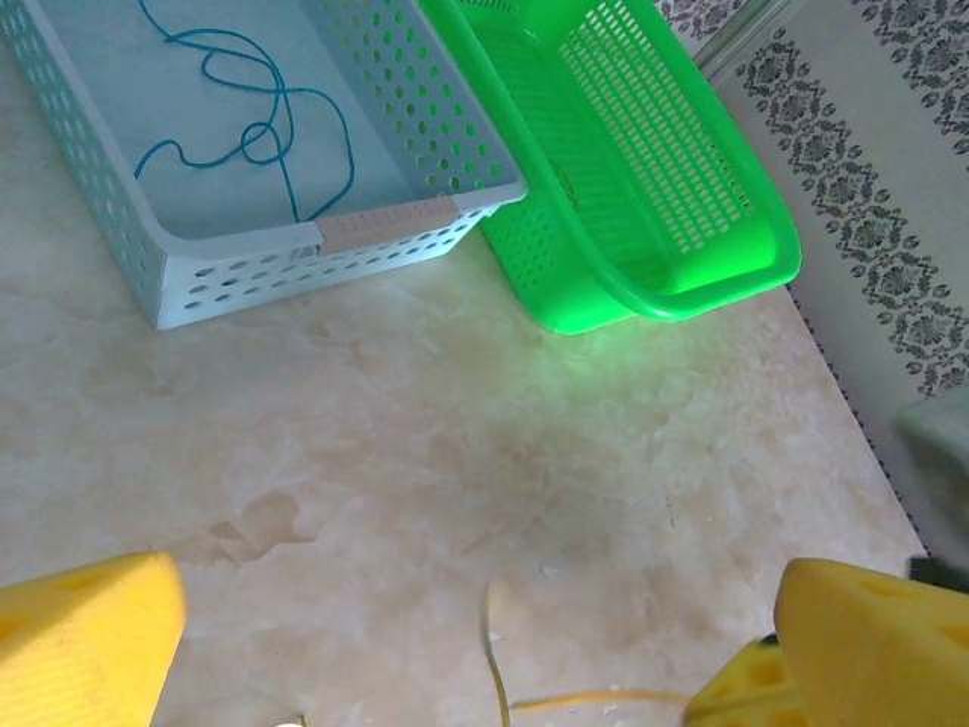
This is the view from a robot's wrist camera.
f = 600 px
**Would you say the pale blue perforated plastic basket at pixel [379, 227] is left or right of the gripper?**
left

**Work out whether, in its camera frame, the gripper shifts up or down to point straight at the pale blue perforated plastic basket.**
up

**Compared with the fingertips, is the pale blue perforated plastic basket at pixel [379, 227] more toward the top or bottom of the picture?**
top

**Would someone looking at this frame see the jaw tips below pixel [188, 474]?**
yes

